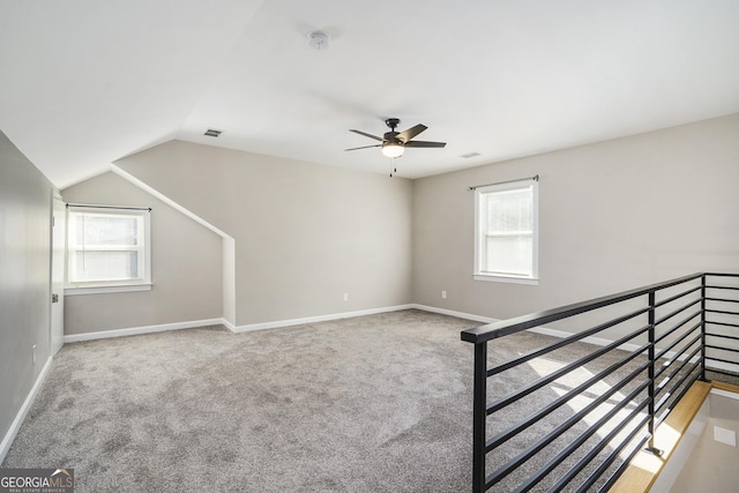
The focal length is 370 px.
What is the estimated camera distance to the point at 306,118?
380 cm

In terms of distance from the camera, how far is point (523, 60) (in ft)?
8.55

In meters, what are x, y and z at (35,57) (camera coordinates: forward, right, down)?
(1.53, -1.39, -0.79)

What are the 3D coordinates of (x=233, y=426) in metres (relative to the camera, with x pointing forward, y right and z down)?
(2.57, -0.94, 1.25)

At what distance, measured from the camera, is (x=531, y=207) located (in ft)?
17.4

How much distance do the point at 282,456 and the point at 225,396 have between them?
1.08 meters

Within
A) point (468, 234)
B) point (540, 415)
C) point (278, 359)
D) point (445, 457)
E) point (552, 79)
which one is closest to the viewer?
point (540, 415)

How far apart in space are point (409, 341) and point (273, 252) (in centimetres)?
237

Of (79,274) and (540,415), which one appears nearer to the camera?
(540,415)

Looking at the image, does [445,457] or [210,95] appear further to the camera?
[210,95]

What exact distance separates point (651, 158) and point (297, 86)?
12.9 feet

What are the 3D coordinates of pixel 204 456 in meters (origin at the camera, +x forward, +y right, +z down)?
(2.21, -0.99, 1.26)

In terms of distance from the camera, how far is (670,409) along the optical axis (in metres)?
2.62

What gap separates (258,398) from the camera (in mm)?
3020

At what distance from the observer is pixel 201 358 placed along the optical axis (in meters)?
4.06

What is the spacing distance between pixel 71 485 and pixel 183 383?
4.61 feet

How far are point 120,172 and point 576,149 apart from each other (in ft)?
18.9

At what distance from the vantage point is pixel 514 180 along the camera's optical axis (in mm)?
5441

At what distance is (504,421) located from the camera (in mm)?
2648

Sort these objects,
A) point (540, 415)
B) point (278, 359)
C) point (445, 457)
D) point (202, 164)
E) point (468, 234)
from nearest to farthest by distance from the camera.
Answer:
point (540, 415) → point (445, 457) → point (278, 359) → point (202, 164) → point (468, 234)

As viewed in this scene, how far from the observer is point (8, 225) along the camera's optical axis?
7.70ft

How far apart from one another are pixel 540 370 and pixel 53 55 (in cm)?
430

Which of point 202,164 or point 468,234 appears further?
point 468,234
